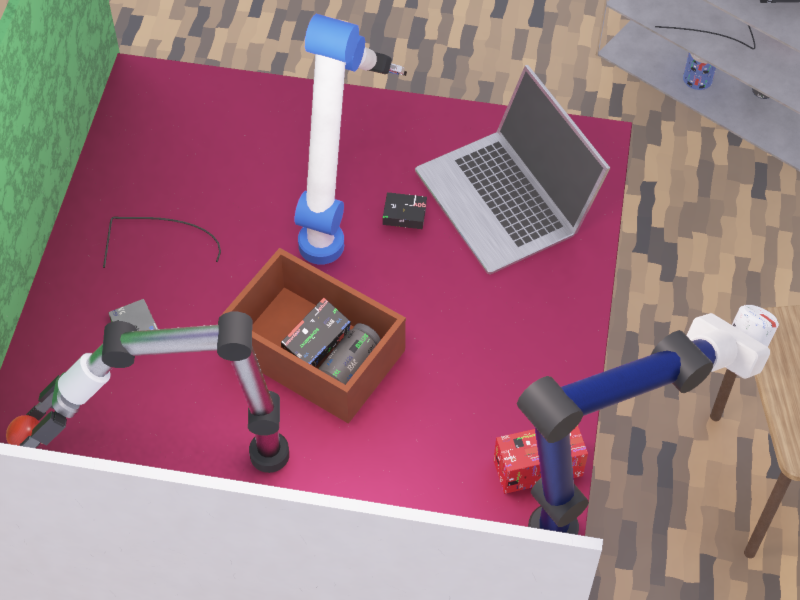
Input: I'd like to know the distance between the laptop at 518,180 and the box at 317,333. (in m)
Output: 0.63 m
Input: Work out how far the laptop at 518,180 is from the camera's viewpoint. (in m)
Output: 3.27 m
Input: Give me the depth of the jar at 350,353. (in m)
Output: 2.96 m
Input: Please determine whether the box at 317,333 is closer to the camera than point 509,83.
Output: yes
Input: Compared with point 521,166, is point 293,511 farther from the camera?
Output: no
